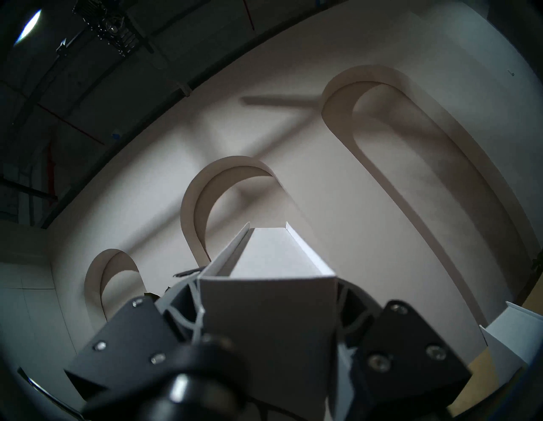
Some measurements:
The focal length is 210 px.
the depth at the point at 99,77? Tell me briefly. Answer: The depth of the point at 99,77 is 2.47 meters.
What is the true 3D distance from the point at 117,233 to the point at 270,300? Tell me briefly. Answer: The real-world distance between the point at 117,233 and the point at 270,300 is approximately 2.04 meters.
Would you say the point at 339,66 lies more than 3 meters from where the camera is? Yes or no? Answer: no
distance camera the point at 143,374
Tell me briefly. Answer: The point at 143,374 is at a depth of 0.05 meters.
